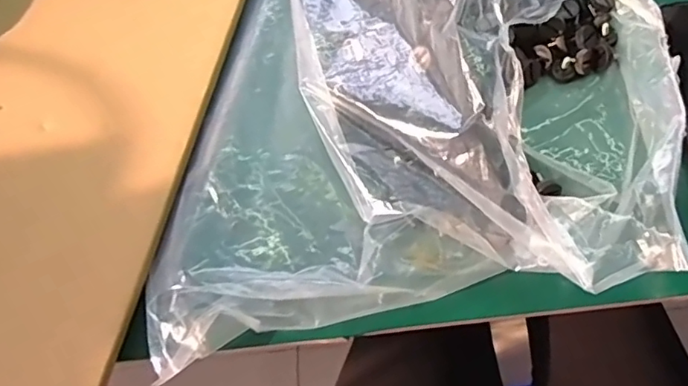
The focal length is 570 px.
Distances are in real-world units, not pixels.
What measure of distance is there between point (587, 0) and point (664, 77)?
2.94 inches

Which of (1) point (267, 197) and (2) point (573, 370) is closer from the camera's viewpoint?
(1) point (267, 197)

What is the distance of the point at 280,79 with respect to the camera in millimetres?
379

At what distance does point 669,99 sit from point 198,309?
303 mm

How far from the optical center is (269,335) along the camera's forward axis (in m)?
0.333

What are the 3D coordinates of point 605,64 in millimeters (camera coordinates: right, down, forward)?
(172, -84, 351)

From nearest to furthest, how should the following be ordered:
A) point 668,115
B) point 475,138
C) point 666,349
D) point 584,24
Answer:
1. point 475,138
2. point 668,115
3. point 584,24
4. point 666,349

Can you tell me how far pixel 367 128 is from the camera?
0.333 m

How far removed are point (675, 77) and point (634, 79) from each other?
25 millimetres

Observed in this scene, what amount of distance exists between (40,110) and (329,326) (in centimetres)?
23.1

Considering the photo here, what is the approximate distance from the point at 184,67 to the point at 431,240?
20.0 centimetres

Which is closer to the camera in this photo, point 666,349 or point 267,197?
point 267,197

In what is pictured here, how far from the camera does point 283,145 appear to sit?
0.362 m

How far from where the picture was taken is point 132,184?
1.186 feet

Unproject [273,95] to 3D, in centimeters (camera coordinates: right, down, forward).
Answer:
(-4.4, -6.4, 37.6)

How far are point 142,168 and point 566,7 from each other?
0.937 ft

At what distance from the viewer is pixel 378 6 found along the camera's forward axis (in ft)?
1.221

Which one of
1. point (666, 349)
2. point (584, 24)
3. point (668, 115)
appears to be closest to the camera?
point (668, 115)

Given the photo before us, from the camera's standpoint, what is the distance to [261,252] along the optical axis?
1.084ft

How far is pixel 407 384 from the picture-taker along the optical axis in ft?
1.793

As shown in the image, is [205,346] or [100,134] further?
[100,134]

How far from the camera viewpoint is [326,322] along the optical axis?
0.328 meters

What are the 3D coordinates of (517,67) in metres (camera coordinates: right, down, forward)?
(0.093, -0.067, 0.293)
